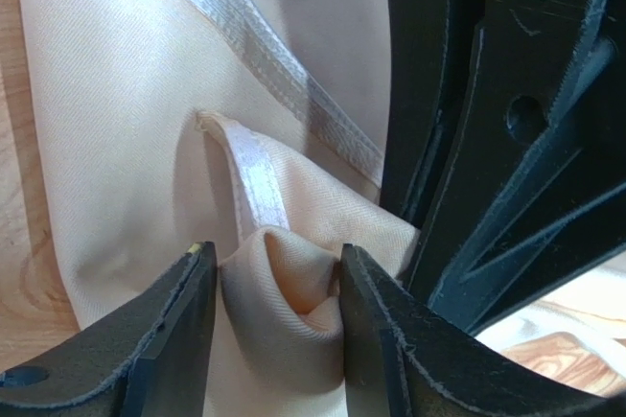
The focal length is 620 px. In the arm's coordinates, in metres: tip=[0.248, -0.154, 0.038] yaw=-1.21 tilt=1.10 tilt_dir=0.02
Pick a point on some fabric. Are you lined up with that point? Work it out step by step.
Fabric: at (204, 147)
Where the gripper would land if lowered straight down: (276, 264)
Gap right in the picture ~ -0.009 m
Gap up in the picture ~ 0.031 m
Picture right, in the arm's axes = (cos(yaw), sin(yaw)) = (cos(-1.21), sin(-1.21)) = (0.353, -0.936)
Picture up, in the arm's axes = (-sin(yaw), cos(yaw)) = (0.936, 0.353)
Move = gap right * picture right + gap up * picture up = -0.009 * (0.353, -0.936) + 0.031 * (0.936, 0.353) = (0.026, 0.019) m
New position = tip + move = (0.248, -0.154) + (0.026, 0.019) = (0.274, -0.135) m
Length of the move = sqrt(0.026**2 + 0.019**2) = 0.032 m
Lined up (within 0.02 m)? 0.032 >= 0.02, so no
